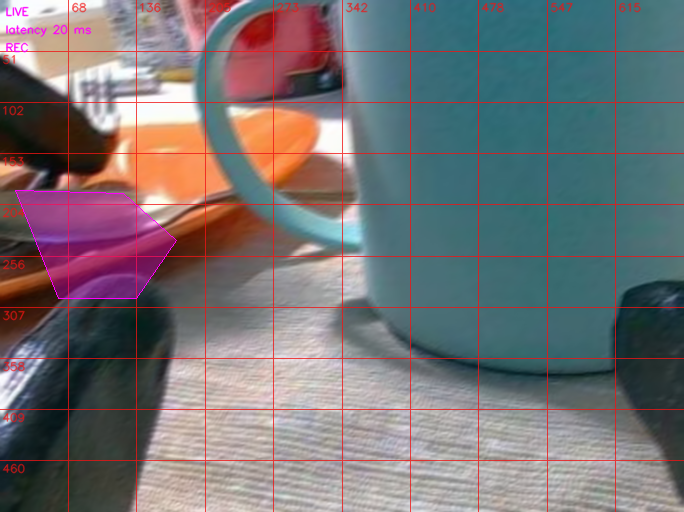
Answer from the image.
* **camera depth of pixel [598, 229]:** 4.3 inches
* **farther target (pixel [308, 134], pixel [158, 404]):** pixel [308, 134]
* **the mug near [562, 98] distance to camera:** 4.0 inches
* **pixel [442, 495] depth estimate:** 3.9 inches
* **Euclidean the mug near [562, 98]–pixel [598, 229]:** 0.9 inches
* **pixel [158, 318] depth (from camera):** 3.7 inches
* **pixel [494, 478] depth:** 4.0 inches
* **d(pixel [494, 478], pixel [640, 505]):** 0.8 inches
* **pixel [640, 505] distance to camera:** 3.7 inches
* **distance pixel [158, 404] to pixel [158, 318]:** 0.5 inches
